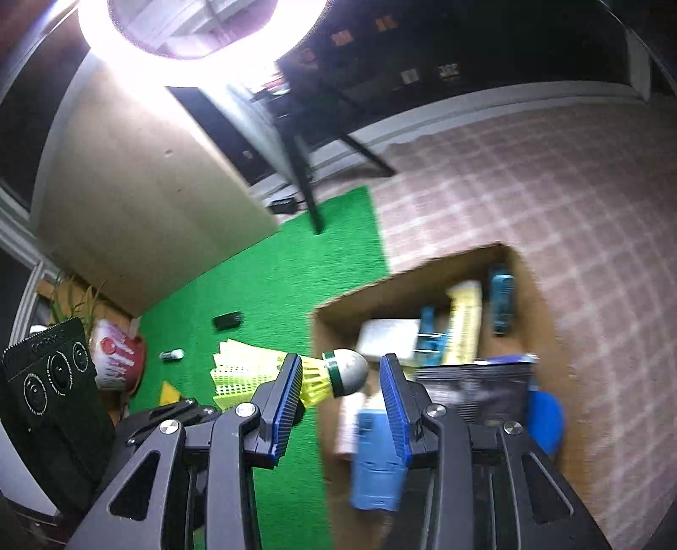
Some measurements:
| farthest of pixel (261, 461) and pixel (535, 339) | Pixel (535, 339). |
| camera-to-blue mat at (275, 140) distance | Not in this picture. |
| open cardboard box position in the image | (339, 303) |
